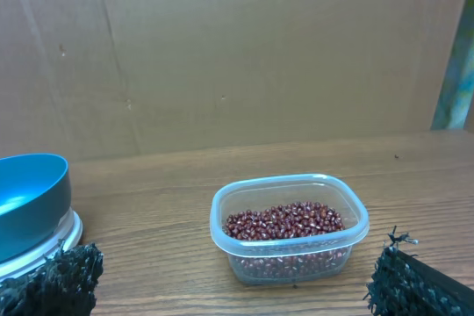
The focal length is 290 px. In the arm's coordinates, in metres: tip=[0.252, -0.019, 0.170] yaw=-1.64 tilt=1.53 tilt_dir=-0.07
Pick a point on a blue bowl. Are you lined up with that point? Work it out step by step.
Blue bowl: pixel (16, 187)
Spot straight below the gripper: below the picture
Gap right in the picture ≈ -0.319 m
Gap up in the picture ≈ 0.261 m
Picture right, in the arm's axes = (cos(yaw), sin(yaw)) = (cos(-1.64), sin(-1.64)) = (-0.069, -0.998)
Picture up, in the arm's axes = (-sin(yaw), cos(yaw)) = (0.998, -0.069)
Move = gap right × picture right + gap up × picture up = -0.319 × (-0.069, -0.998) + 0.261 × (0.998, -0.069) = (0.282, 0.300) m
Goal = tip + move = (0.252, -0.019) + (0.282, 0.300) = (0.534, 0.281) m
Distance to move = √(0.282² + 0.300²) = 0.412 m
Lined up (within 0.02 m)? 0.412 ≥ 0.02, so no
